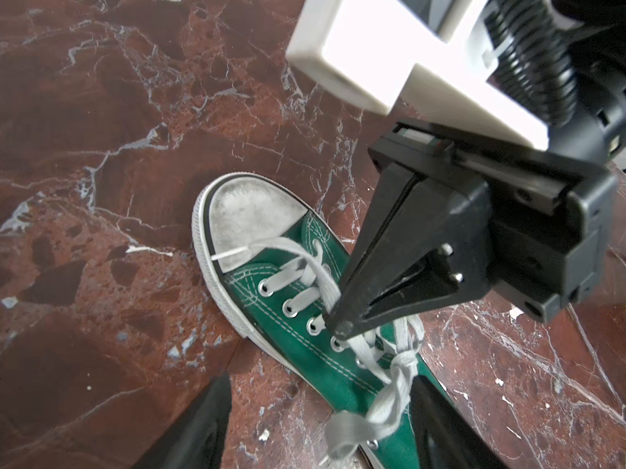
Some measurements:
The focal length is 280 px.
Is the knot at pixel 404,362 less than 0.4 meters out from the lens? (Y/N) Y
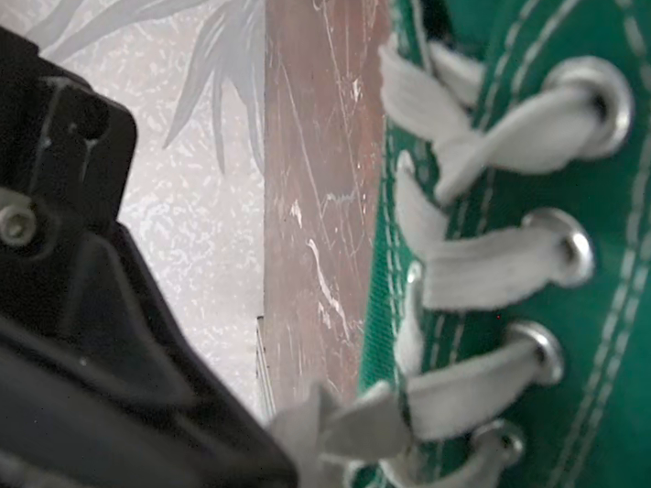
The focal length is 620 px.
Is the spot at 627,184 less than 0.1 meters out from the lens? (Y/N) Y
